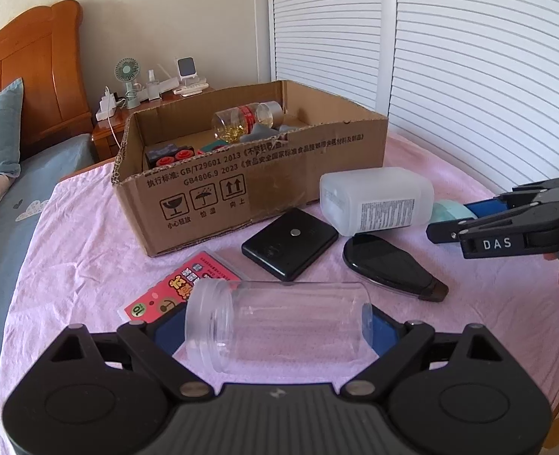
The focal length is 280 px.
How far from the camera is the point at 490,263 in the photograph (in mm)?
200

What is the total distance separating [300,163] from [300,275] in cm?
9.4

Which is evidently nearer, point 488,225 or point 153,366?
point 153,366

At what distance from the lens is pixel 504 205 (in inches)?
8.44

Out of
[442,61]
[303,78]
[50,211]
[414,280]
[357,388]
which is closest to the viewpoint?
[357,388]

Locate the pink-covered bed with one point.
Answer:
(92, 228)

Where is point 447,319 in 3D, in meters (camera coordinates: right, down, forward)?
(0.120, 0.064, 0.166)

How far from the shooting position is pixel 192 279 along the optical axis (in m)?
0.194

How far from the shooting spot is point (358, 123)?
23.5 centimetres

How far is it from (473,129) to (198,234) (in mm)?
545

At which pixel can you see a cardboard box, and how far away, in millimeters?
[220,190], 216 millimeters

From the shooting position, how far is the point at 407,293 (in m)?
0.186

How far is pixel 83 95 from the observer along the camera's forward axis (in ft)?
2.571

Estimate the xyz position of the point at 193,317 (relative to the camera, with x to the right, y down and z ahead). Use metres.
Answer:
(-0.041, 0.042, 0.123)

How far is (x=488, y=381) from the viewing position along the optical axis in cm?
4.9

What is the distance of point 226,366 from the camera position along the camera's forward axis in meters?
0.125

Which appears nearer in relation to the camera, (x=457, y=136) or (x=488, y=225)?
(x=488, y=225)

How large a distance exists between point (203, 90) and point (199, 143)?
750 mm

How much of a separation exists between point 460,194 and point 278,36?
3.796 ft

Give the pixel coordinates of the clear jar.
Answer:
[281, 322]
